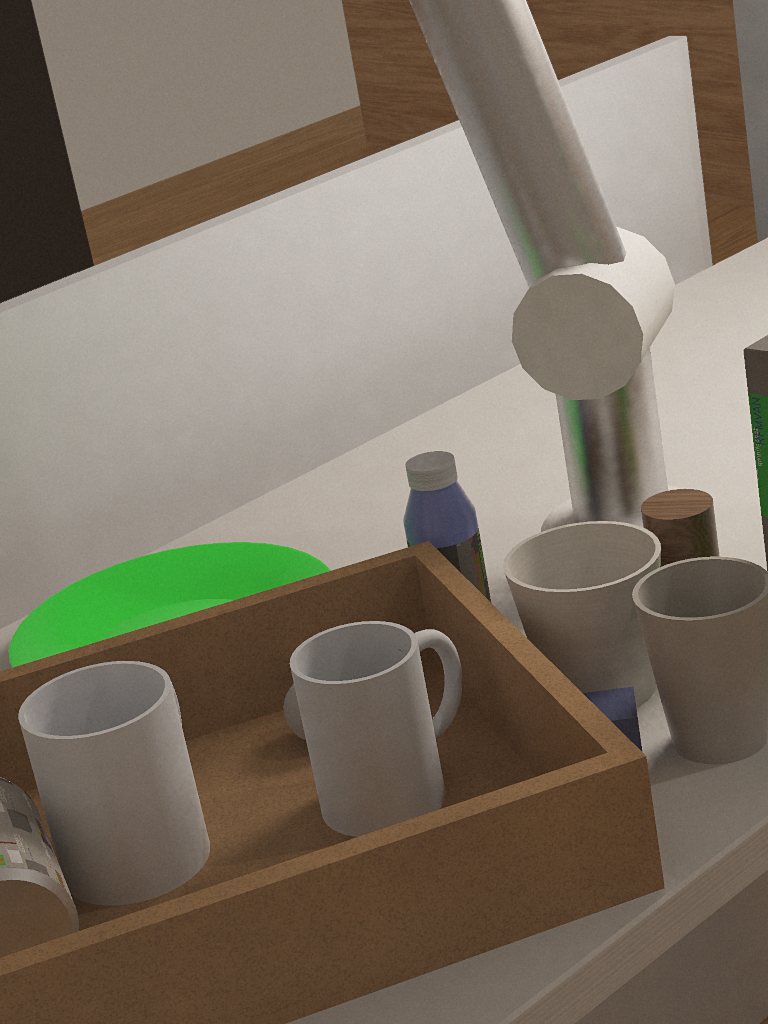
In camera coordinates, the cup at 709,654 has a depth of 107.1 centimeters.
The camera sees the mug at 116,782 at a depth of 104.8 centimeters.
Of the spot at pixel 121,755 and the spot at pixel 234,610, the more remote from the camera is the spot at pixel 234,610.
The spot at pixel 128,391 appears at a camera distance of 156.4 centimeters.
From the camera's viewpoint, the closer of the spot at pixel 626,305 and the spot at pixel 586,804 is the spot at pixel 586,804.
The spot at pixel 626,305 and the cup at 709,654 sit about 24.7 centimeters from each other.
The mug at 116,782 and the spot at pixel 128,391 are 56.7 centimeters apart.
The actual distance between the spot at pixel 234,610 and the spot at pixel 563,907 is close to 30.3 centimeters.
